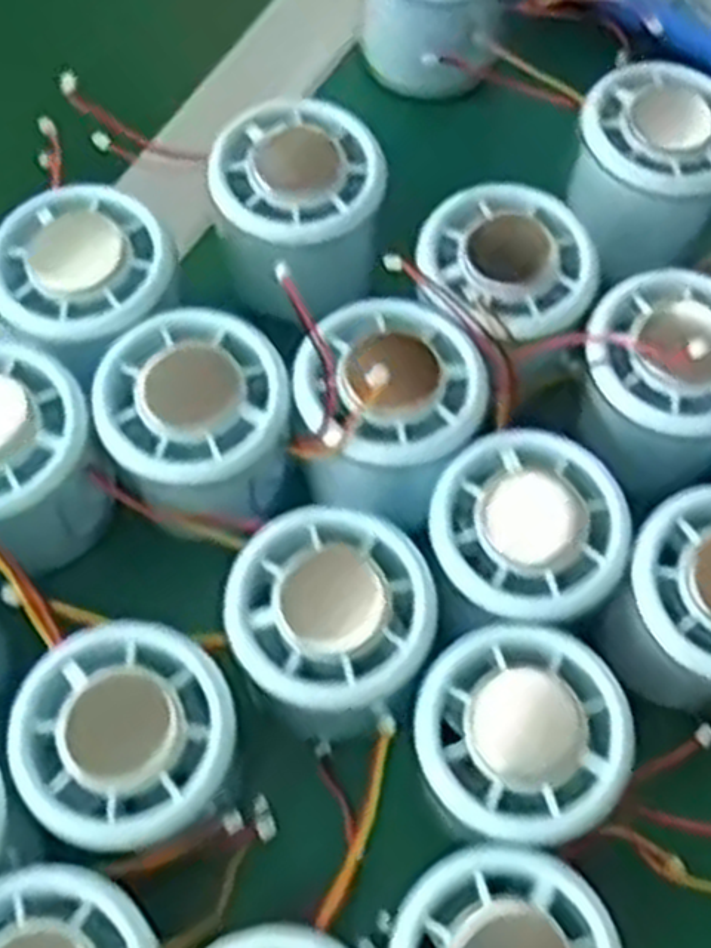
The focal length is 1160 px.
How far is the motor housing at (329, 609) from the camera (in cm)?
34.4
